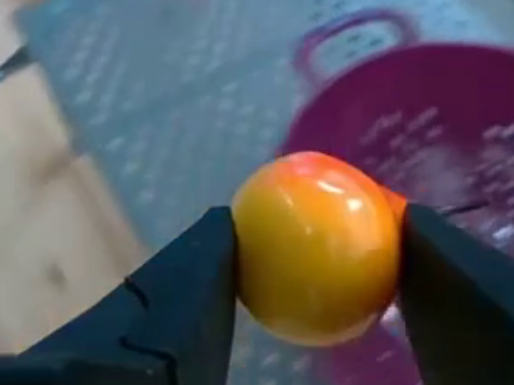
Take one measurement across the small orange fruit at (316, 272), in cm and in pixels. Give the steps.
Physical size ≈ 3.3 cm
Opposite edges: (316, 152), (316, 346)
Size in the image = 346 − 152 = 194 px
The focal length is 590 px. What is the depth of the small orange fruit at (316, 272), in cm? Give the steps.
Distance from the camera = focal length × physical size / size in the image = 590 × 3.3 / 194 = 10.0 cm
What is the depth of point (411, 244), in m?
0.09
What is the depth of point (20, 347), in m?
0.35
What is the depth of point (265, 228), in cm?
9.6
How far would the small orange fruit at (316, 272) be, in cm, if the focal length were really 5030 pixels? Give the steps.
Distance from the camera = focal length × physical size / size in the image = 5030 × 3.3 / 194 = 85.6 cm
